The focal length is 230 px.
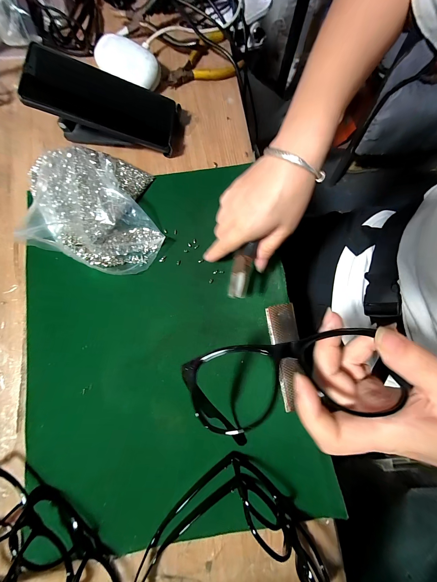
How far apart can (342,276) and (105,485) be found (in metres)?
0.378

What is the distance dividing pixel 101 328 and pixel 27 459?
0.510 ft

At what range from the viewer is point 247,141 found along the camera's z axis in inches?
12.94

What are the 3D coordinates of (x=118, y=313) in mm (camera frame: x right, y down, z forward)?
(-121, 27, 281)

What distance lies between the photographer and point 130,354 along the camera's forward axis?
0.272m

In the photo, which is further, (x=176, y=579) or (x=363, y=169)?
(x=363, y=169)

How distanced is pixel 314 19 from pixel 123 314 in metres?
1.293

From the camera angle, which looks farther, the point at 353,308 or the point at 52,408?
the point at 353,308

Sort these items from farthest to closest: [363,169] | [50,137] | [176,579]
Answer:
[363,169] → [50,137] → [176,579]

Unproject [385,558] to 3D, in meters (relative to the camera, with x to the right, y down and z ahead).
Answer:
(0.322, 0.515, 0.443)

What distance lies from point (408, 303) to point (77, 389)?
381mm

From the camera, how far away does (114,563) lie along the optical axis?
23.2 centimetres

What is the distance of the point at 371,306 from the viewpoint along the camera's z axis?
0.930 ft

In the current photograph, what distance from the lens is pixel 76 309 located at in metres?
0.281

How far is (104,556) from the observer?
0.232 m

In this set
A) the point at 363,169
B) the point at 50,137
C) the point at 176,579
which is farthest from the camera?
the point at 363,169

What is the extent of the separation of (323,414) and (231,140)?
35.0 centimetres

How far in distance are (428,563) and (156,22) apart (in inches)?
42.46

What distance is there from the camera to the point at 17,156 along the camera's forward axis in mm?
323

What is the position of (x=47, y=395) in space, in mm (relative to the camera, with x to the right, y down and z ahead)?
(-194, 119, 262)

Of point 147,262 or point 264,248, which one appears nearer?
point 264,248

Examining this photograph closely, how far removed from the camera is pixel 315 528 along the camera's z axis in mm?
240

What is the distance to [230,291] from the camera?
248mm
